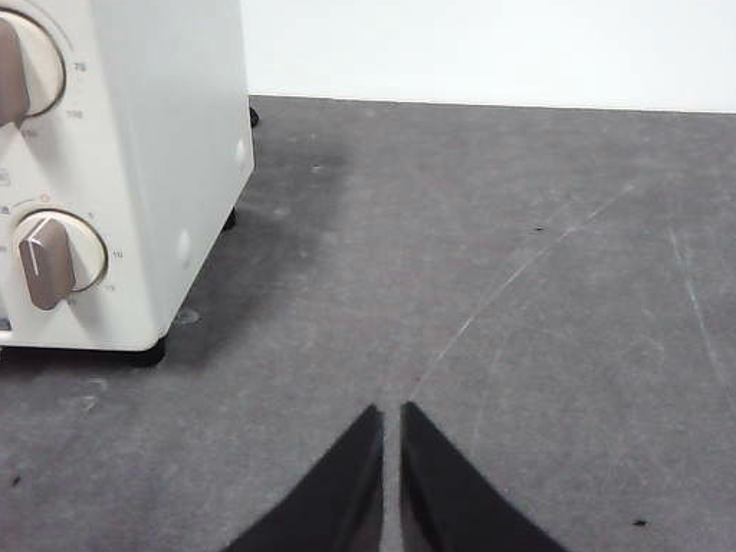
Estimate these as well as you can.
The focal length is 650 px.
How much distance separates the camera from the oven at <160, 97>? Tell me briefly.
Maybe 27.1 centimeters.
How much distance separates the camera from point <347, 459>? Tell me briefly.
Maybe 9.8 centimeters.
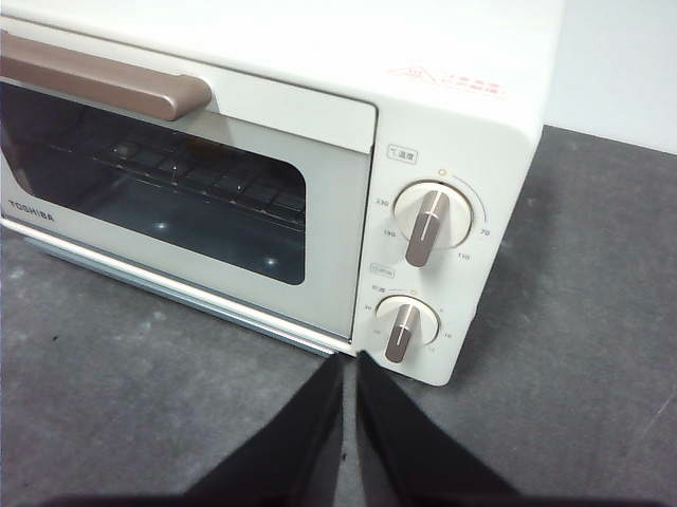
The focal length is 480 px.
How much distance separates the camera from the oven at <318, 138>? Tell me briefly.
Maybe 21.2 centimeters.
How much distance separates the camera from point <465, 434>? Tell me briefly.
Maybe 29.9 centimeters.
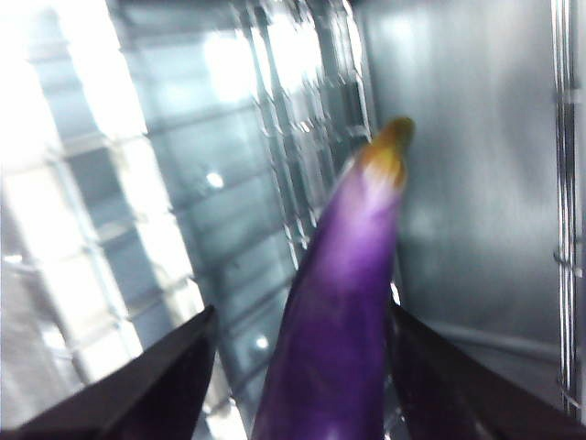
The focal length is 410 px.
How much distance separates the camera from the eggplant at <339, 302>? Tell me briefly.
Maybe 10.9 centimeters.
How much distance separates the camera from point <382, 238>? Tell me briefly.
Maybe 11.6 centimeters.
